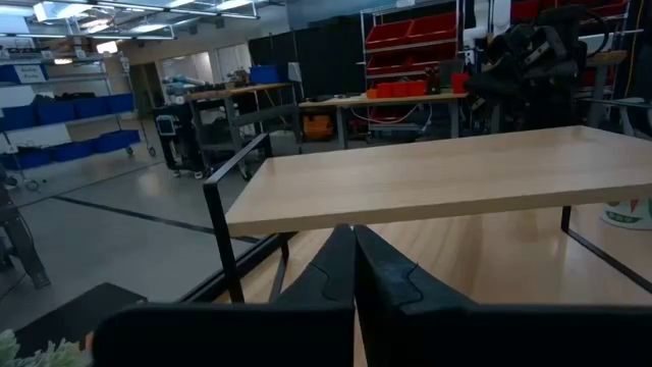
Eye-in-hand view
In camera coordinates, the spot at [349, 46] has a depth of four hundred three centimetres.
Along the camera's viewing axis, the spot at [97, 75] is four hundred eleven centimetres out.
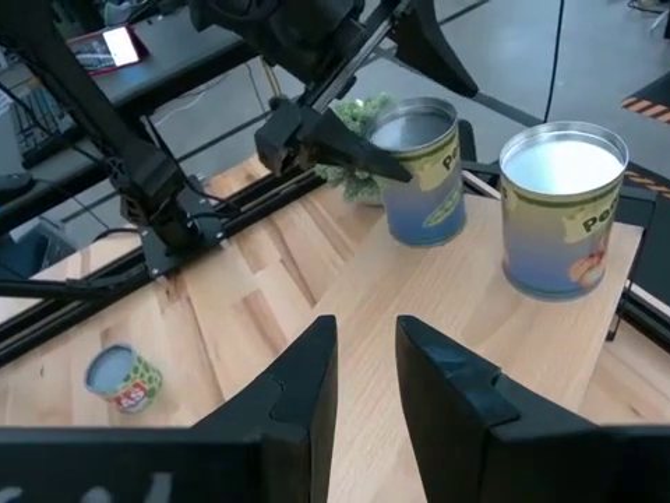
In camera coordinates, the spot at [119, 317] has a depth of sixty-five centimetres.
Along the camera's viewing axis, the spot at [84, 356] is sixty-one centimetres out.
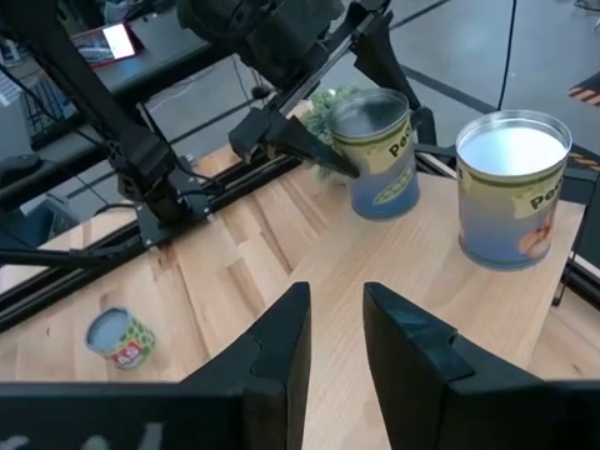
In camera coordinates, the spot at [499, 118] has a depth of twenty-eight centimetres.
Along the camera's viewing axis, the spot at [91, 353] is fifty-seven centimetres out.
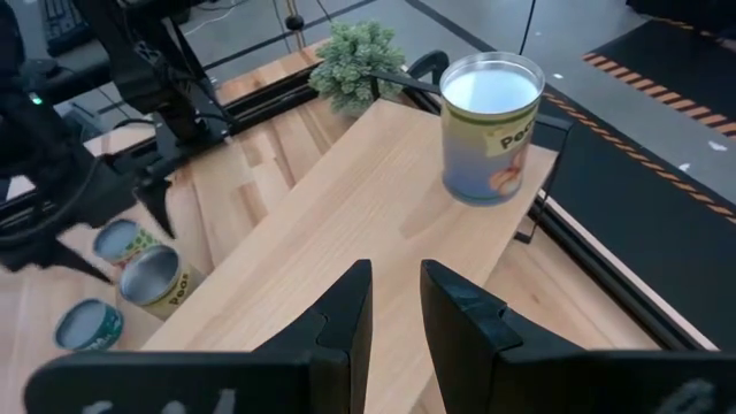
In camera coordinates, the spot at [603, 21] has a depth of two hundred five centimetres.
Along the camera's viewing axis, the spot at [443, 380] is nine centimetres out.
